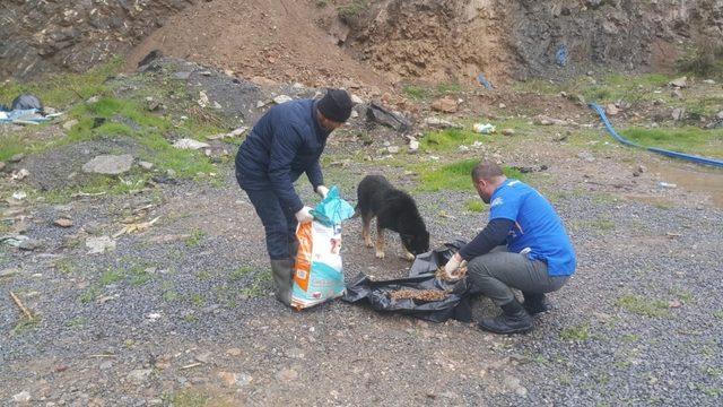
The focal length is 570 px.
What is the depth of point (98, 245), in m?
6.441
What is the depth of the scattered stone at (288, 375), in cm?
387.1
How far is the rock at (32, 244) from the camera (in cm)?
649.6
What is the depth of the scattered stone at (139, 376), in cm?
380.9
